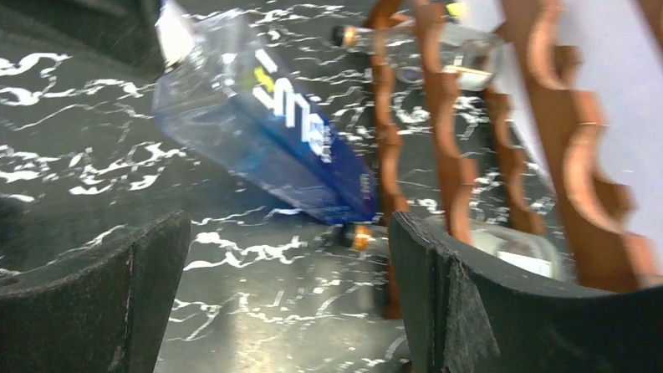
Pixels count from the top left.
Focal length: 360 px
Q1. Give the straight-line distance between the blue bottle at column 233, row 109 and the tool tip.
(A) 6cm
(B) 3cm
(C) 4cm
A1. A

